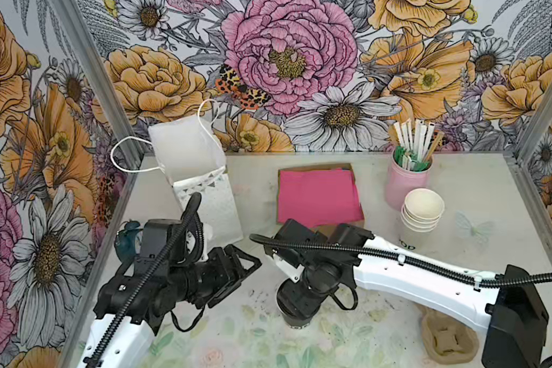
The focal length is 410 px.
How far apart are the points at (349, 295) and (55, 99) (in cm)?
78.7
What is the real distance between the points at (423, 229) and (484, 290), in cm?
45.2
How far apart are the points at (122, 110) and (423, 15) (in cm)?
83.4
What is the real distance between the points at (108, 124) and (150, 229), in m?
0.68
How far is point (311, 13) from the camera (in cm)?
94.4
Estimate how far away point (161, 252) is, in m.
0.52
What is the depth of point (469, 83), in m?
1.09
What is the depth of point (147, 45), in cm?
99.1
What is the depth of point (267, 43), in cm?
99.8
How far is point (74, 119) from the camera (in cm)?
95.8
